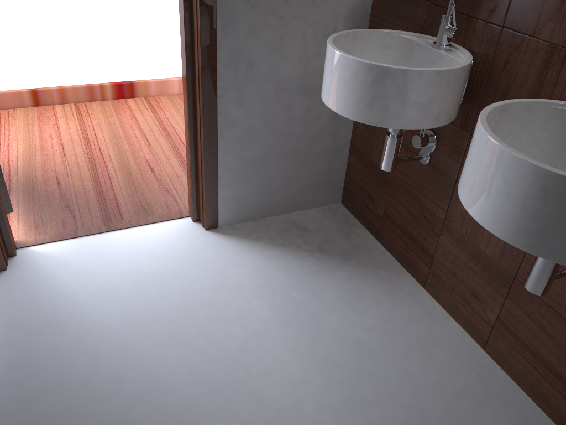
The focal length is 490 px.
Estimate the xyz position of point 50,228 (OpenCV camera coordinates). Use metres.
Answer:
(-0.95, 0.07, 2.01)

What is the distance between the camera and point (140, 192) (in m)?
2.28

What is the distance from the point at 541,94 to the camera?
1259 mm

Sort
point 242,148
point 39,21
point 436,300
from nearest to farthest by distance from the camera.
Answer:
1. point 436,300
2. point 242,148
3. point 39,21

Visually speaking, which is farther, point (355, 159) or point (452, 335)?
point (355, 159)

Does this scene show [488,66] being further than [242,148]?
No

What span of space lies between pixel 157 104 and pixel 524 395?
260cm

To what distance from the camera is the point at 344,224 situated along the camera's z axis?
2179 millimetres

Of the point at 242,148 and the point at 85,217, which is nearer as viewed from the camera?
the point at 242,148

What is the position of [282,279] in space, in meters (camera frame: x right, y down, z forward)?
(0.00, 0.25, 1.85)

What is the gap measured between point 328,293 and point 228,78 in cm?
86

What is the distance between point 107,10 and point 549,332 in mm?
2810

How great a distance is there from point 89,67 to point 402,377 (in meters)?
2.60

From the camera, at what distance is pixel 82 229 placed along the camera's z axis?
2018mm

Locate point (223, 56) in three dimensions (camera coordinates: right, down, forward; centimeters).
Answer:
(-21, -54, 170)

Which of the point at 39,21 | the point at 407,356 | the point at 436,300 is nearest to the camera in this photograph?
the point at 407,356

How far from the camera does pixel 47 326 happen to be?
159 cm

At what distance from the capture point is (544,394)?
1.42 metres

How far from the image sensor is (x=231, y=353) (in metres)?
1.54

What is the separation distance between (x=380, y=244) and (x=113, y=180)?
1.29m

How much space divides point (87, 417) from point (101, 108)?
2179mm

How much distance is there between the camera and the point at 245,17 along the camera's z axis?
5.46 ft

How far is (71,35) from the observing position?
2.90m
